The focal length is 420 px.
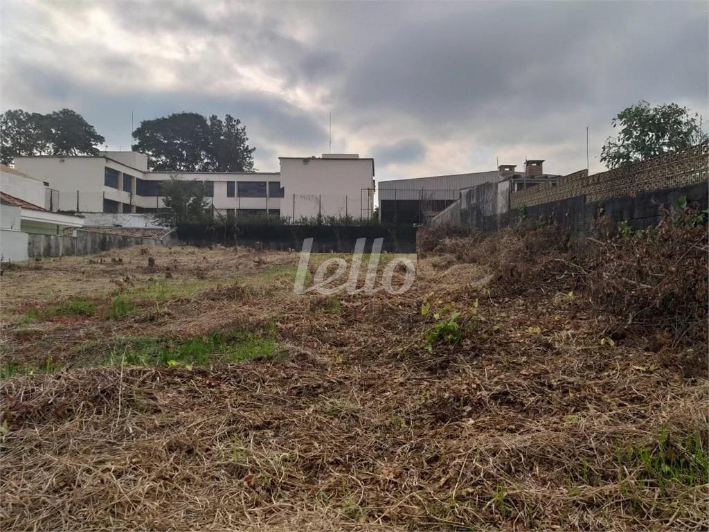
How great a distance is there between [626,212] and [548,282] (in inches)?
46.6

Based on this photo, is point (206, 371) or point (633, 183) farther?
point (633, 183)

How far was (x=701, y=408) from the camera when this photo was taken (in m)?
2.00

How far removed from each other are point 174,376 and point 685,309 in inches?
141

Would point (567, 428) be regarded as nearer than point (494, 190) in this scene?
Yes

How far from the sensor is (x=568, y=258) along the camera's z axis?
5.36m

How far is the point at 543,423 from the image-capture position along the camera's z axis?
213 centimetres

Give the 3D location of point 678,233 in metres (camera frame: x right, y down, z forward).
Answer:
(2.62, -0.26, 3.44)

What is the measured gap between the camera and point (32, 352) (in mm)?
3564

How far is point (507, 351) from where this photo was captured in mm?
3139

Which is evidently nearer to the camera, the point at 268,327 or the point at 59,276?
the point at 268,327

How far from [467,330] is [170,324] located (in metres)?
3.00

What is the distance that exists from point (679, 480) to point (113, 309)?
18.0ft

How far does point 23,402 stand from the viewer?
7.22 feet

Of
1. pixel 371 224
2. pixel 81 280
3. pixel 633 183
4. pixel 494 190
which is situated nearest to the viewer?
pixel 633 183

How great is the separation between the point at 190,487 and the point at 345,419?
832 millimetres

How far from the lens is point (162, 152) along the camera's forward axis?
136ft

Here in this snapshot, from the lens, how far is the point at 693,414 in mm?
1948

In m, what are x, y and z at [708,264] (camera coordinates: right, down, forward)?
(2.47, -0.01, 2.97)

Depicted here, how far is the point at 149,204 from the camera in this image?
3189cm

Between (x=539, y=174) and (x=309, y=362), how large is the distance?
12.2 m

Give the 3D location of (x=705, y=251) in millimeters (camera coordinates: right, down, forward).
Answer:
(2471, -105, 2988)

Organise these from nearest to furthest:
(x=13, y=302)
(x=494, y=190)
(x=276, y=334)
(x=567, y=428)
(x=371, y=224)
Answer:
(x=567, y=428), (x=276, y=334), (x=13, y=302), (x=494, y=190), (x=371, y=224)
